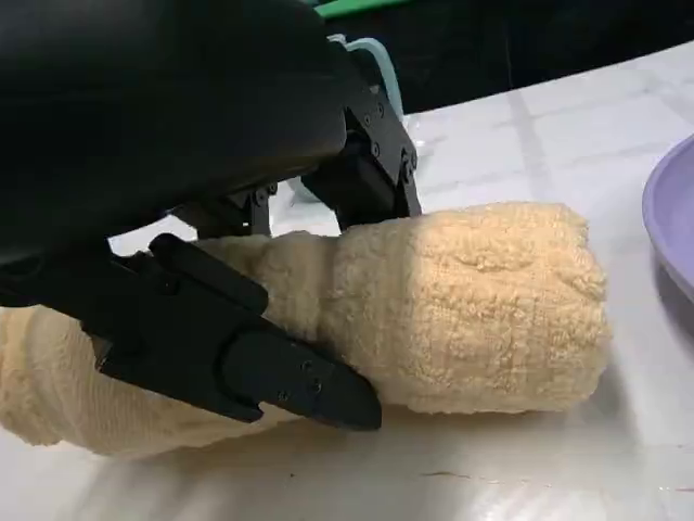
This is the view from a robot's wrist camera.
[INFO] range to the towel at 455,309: 10.6 cm.
